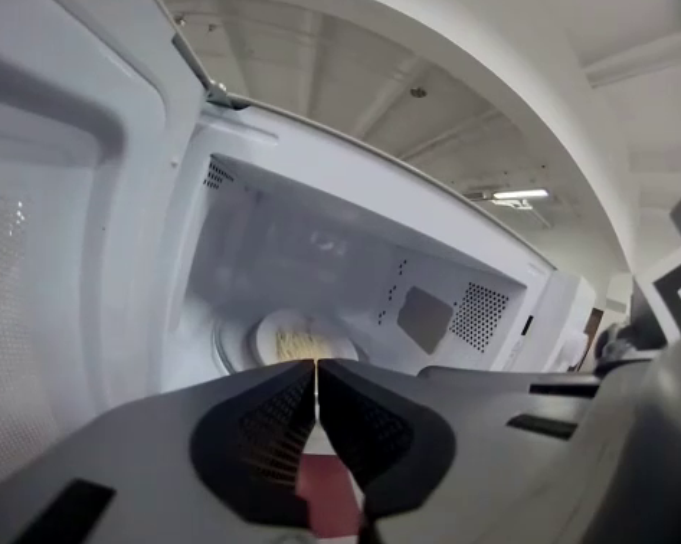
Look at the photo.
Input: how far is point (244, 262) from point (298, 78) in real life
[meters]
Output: About 3.584 meters.
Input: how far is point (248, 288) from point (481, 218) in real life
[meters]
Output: About 0.356 meters.
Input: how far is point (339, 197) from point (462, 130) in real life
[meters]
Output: About 3.711 meters.
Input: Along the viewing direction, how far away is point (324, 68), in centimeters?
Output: 222.1 centimeters or so.
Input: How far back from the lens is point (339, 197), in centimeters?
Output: The depth is 11.8 centimeters.
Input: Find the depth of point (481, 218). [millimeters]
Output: Point (481, 218) sits about 146 millimeters away.
